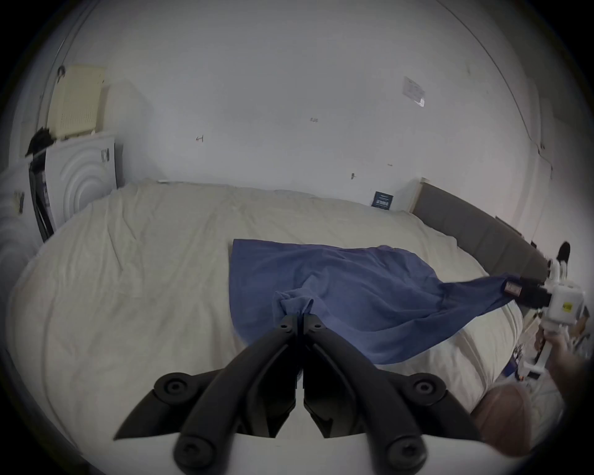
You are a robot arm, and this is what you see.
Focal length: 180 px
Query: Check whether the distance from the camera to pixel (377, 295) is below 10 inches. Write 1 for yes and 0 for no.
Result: 0
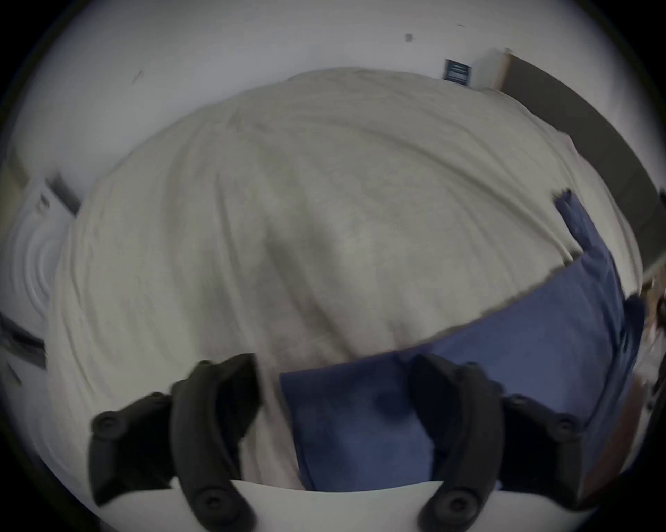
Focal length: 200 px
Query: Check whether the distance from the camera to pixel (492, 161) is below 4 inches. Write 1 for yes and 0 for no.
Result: 0
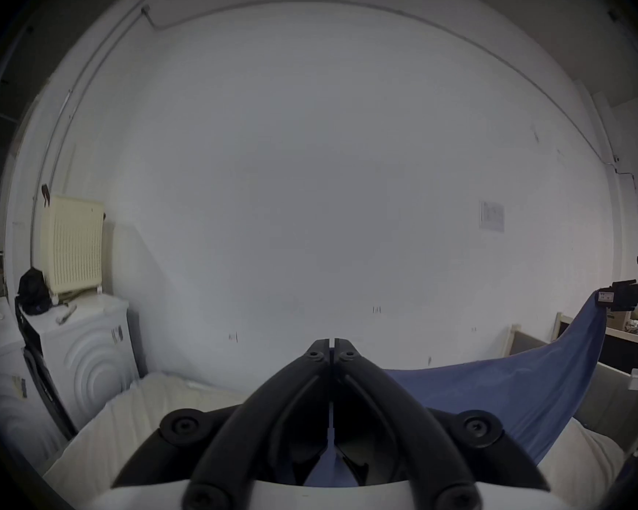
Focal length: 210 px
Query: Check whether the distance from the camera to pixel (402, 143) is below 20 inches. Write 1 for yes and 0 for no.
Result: 0
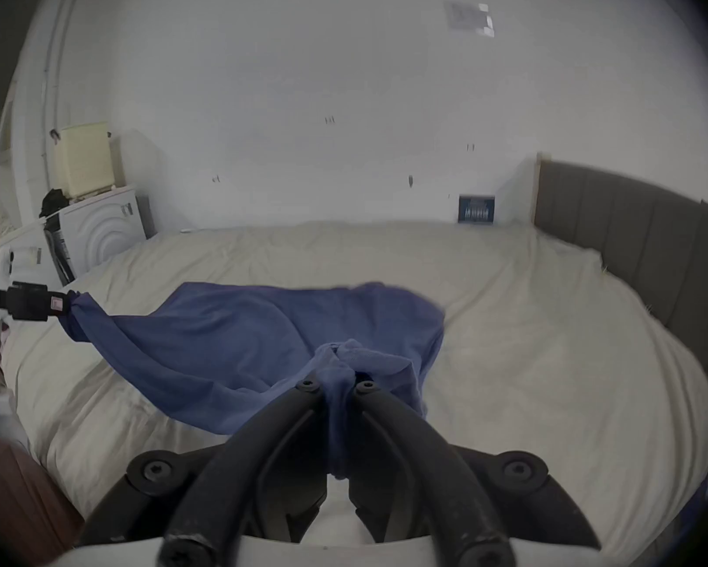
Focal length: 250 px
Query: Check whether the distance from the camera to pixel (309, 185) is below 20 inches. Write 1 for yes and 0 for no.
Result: 0
